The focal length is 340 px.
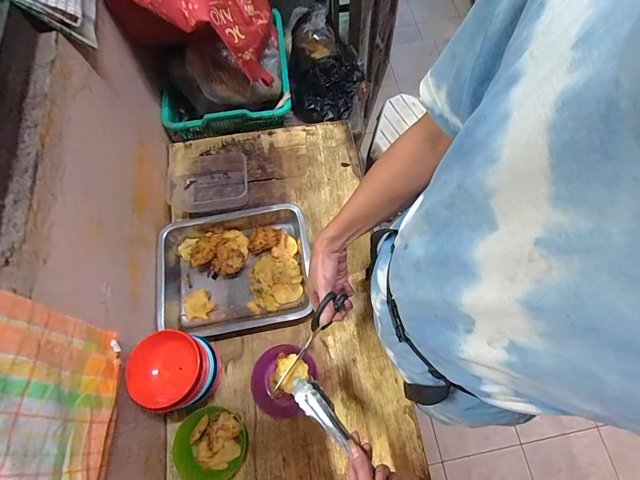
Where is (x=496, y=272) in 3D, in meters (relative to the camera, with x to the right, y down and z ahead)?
(0.128, 0.024, 0.236)

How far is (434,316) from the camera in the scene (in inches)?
12.77

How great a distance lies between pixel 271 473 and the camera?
0.56 metres

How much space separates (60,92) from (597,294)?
25.93 inches

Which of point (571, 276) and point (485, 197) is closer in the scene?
point (571, 276)

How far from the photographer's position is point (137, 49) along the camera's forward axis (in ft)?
2.44

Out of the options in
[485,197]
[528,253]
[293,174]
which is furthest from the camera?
[293,174]

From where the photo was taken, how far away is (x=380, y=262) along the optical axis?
489 millimetres

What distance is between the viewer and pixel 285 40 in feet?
3.19

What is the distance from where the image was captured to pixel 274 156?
0.82m

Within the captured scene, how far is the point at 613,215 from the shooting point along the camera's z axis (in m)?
0.16

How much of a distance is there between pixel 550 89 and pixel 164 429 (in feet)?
2.28

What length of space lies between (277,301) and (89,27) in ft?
1.78

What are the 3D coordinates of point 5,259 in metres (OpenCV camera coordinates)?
(-0.339, 0.022, 0.386)

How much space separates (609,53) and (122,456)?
66.3 cm

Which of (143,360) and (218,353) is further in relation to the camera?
(218,353)

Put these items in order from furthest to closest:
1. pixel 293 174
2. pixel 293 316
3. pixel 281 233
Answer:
pixel 293 174 → pixel 281 233 → pixel 293 316

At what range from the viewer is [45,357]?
37.8 centimetres

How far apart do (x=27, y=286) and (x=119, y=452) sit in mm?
265

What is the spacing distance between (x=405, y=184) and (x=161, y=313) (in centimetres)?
51.3

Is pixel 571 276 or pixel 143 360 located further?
pixel 143 360

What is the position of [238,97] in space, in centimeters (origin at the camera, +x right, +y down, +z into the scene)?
(-18.7, -33.0, 81.1)

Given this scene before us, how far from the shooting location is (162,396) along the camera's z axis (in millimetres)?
530
